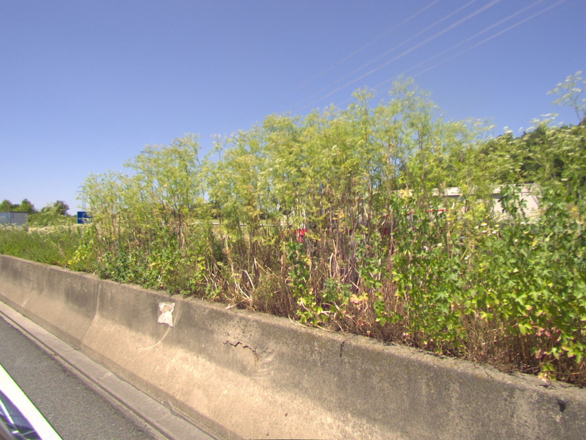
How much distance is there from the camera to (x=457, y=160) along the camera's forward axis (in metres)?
2.36

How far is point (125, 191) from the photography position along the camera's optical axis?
14.8 ft

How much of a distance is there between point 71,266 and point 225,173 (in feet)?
11.8

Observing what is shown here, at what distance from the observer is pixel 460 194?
271 cm

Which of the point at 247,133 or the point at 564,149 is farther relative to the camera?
the point at 247,133

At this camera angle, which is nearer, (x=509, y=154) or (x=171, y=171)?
(x=509, y=154)

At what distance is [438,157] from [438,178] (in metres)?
0.13

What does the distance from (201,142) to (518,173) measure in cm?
296

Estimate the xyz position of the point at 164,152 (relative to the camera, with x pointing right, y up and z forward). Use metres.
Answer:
(-1.59, 0.81, 4.49)

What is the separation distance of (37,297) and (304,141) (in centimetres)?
541

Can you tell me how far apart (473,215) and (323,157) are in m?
1.21

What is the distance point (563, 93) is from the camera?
2289 millimetres

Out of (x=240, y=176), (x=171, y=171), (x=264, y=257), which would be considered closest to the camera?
(x=240, y=176)

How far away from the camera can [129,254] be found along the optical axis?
469 centimetres

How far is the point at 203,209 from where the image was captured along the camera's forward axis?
4.02m

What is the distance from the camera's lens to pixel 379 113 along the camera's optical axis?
9.83ft

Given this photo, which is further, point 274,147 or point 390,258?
point 274,147

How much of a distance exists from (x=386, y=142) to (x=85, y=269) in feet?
14.8

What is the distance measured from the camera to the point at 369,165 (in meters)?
2.79

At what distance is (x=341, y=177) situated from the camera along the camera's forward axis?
9.45 ft

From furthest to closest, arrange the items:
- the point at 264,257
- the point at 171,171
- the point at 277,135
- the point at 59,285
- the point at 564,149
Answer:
the point at 59,285 > the point at 171,171 > the point at 264,257 > the point at 277,135 > the point at 564,149

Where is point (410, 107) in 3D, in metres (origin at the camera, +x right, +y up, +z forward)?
(0.81, 0.75, 2.52)

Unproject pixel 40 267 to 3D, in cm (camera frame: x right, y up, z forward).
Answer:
(-441, -80, 633)
